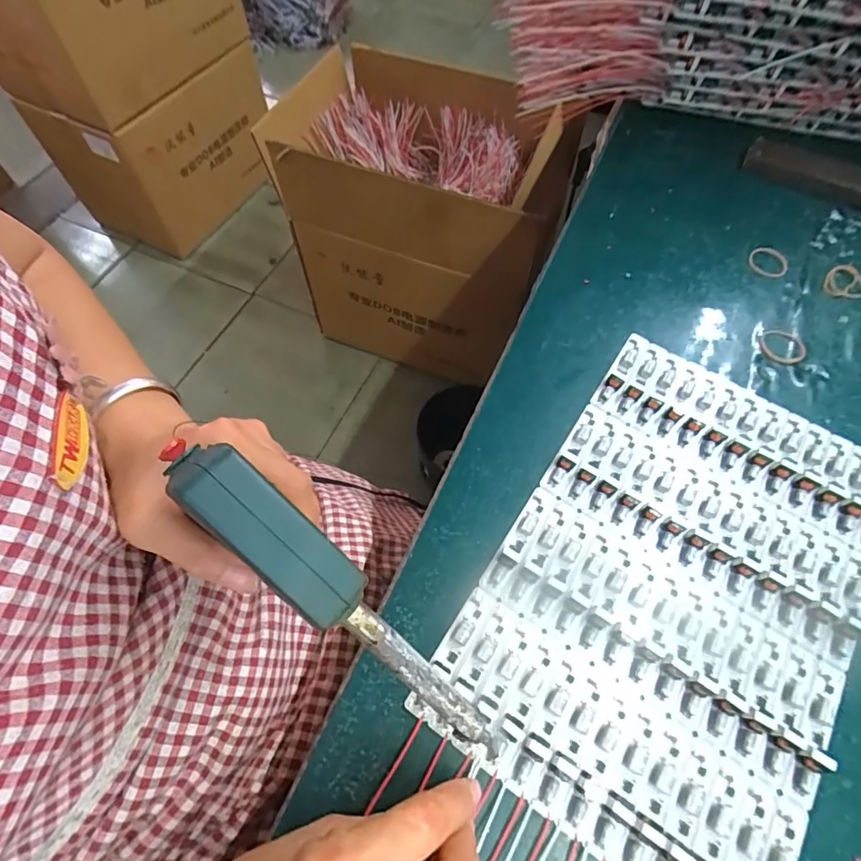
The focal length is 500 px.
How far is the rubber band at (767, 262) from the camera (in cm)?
40.7
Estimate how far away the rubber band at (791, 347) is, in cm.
36.6
